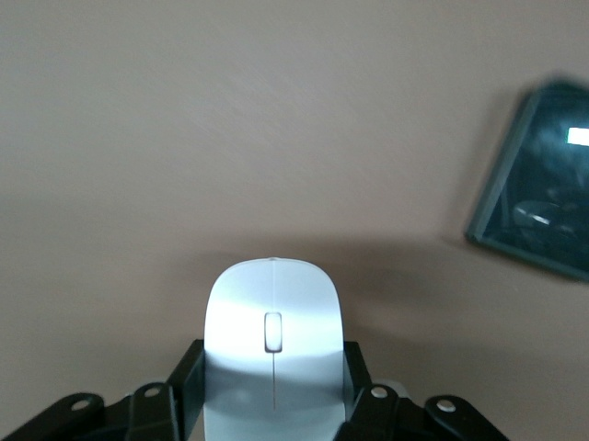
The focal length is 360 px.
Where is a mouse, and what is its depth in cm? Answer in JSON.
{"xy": [272, 319], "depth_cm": 13.4}
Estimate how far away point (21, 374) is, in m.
0.205
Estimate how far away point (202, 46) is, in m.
0.177
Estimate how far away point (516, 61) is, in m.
0.169
